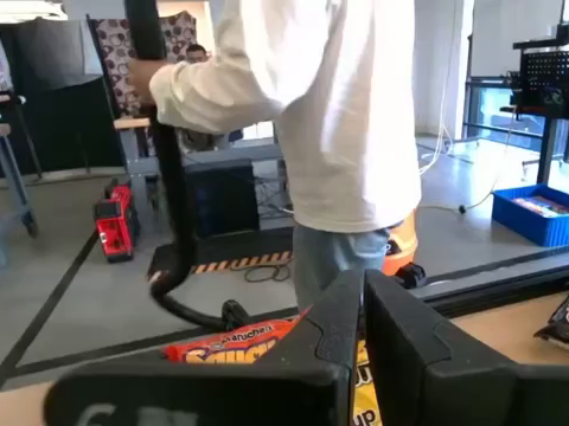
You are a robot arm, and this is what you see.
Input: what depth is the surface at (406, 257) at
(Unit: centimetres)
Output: Roughly 182.4 cm.
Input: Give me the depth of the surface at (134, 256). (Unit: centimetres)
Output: It's roughly 258.1 cm from the lens.
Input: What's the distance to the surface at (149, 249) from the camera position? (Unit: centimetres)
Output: Estimated at 265.3 cm.
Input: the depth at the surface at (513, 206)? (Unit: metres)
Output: Roughly 2.456 m.
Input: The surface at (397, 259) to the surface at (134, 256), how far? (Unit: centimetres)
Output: Close to 169.9 cm.
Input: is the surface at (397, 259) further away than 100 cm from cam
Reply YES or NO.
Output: YES
